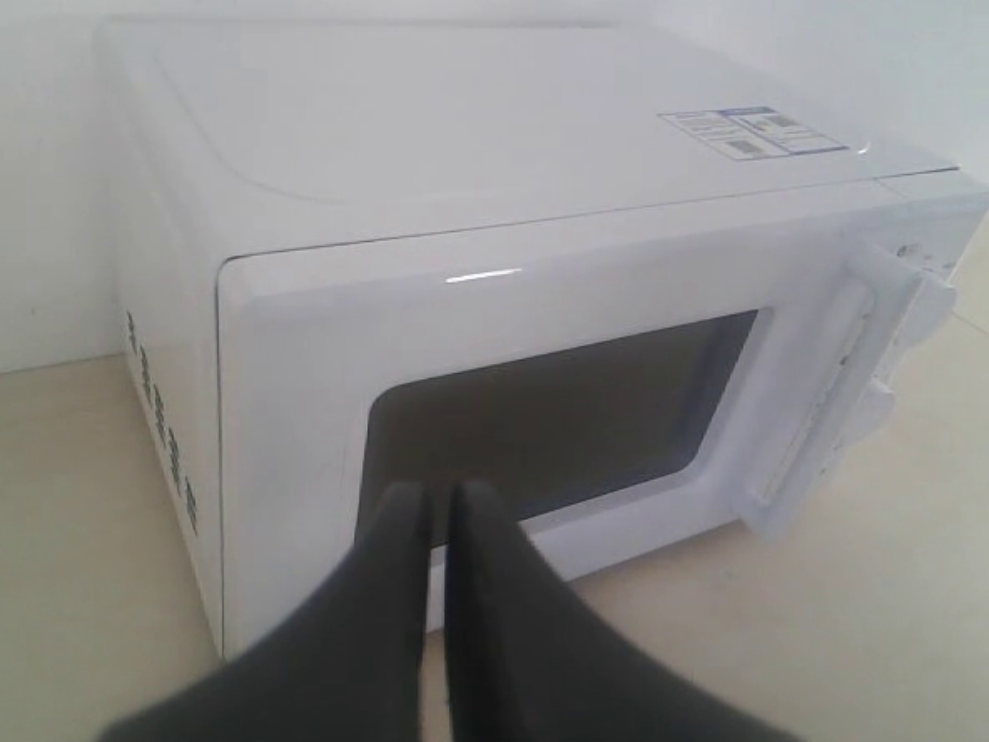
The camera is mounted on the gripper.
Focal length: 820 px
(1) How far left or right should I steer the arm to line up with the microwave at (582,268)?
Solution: Right 5.0cm.
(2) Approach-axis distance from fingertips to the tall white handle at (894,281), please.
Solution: 27.2cm.
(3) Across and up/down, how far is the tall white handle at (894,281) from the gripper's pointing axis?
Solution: Right 20.4cm; down 3.3cm.
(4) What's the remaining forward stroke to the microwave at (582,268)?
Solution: 21.4cm.
